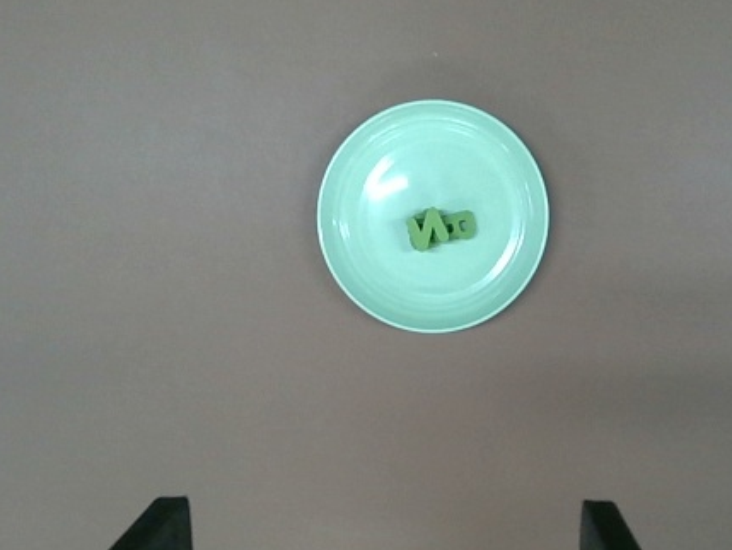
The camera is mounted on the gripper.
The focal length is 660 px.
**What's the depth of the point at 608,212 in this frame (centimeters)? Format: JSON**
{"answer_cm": 57.3}

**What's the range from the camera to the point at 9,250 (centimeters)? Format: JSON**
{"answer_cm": 65.4}

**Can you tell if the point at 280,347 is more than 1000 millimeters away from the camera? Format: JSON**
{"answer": false}

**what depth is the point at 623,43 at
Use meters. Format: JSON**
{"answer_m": 0.558}

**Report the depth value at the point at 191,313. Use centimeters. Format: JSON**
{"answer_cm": 63.6}

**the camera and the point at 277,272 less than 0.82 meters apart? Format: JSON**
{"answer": true}

